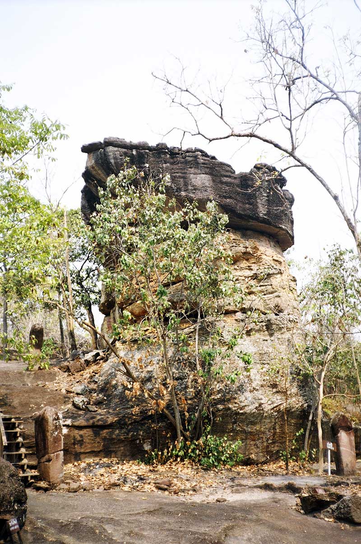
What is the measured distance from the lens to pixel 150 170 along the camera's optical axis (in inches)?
706

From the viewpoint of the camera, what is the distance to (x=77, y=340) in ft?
105

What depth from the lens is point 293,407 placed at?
15.0 meters

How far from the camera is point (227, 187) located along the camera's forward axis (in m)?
18.8

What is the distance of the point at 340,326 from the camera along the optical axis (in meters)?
15.0

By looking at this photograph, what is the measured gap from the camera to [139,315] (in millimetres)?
16922

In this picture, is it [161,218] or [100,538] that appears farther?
[161,218]

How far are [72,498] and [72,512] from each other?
124 centimetres

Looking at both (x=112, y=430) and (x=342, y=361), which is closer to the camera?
(x=112, y=430)

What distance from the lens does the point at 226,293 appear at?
43.5ft

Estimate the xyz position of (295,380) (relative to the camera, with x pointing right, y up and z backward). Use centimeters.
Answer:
(393, -370, -1512)

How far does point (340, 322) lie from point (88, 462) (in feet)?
30.3

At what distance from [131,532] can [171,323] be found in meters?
6.39

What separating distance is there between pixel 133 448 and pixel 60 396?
3160mm

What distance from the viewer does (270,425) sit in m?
14.3

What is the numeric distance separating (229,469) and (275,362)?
3.83 m

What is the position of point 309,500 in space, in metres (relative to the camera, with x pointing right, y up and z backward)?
(2.38, -4.22, -8.16)

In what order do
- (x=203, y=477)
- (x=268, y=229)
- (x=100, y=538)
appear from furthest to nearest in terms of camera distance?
(x=268, y=229), (x=203, y=477), (x=100, y=538)

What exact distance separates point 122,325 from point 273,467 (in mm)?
6388

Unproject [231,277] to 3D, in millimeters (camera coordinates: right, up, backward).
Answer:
(1553, -159, -13500)

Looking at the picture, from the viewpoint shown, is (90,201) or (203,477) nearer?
(203,477)

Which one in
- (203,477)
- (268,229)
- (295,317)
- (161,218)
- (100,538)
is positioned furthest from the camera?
(268,229)

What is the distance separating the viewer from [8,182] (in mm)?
10492
